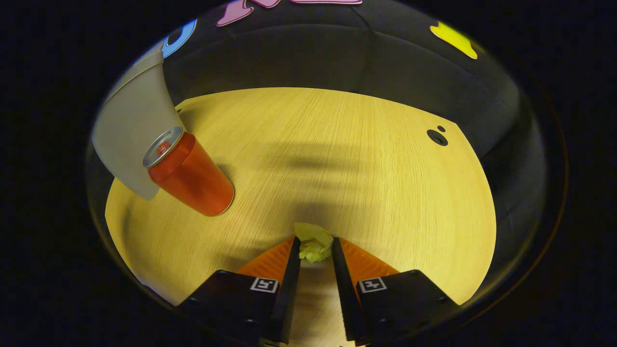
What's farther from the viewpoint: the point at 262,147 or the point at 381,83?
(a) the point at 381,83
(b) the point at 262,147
(a) the point at 381,83
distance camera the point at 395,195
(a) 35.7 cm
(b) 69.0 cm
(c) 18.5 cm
(c) 18.5 cm
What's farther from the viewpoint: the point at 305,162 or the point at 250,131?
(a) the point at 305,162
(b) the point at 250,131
(b) the point at 250,131
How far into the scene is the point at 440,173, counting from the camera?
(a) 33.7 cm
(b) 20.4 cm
(b) 20.4 cm
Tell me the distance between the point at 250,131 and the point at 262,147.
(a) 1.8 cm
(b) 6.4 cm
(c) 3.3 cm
(b) 6.4 cm
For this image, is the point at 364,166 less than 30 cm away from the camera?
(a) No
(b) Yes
(b) Yes
